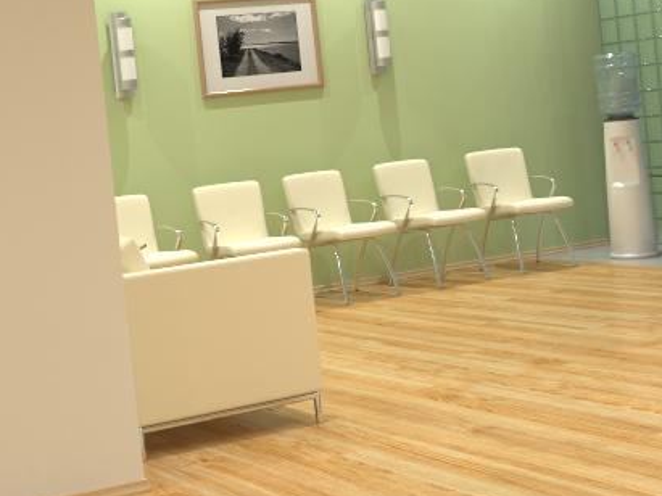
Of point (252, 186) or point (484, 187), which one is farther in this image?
point (484, 187)

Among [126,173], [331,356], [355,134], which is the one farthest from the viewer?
[355,134]

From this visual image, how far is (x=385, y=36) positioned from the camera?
10.5m

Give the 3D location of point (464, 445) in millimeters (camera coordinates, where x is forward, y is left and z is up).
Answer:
(5589, -497, -742)

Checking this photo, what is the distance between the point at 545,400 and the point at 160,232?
13.5 feet

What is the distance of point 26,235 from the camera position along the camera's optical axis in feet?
16.3

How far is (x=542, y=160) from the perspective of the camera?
1151 cm

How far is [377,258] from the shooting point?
10.7 meters

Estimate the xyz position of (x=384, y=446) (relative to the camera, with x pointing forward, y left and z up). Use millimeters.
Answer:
(5660, -198, -764)

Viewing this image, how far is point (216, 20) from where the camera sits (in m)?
9.93

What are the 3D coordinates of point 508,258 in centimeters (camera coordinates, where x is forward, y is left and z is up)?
(1134, -135, -7)

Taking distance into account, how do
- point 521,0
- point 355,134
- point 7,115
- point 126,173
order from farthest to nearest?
point 521,0 > point 355,134 > point 126,173 > point 7,115

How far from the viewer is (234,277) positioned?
19.4 feet

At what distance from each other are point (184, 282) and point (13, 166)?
3.54ft

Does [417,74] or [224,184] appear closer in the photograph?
[224,184]

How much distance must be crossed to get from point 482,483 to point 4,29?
228 centimetres

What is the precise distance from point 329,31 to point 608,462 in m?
5.82

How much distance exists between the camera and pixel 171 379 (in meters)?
5.76

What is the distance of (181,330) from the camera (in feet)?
19.0

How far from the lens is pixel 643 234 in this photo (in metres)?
10.8

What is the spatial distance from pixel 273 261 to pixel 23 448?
146cm

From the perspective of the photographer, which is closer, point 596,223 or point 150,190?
point 150,190

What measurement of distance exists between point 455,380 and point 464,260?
171 inches
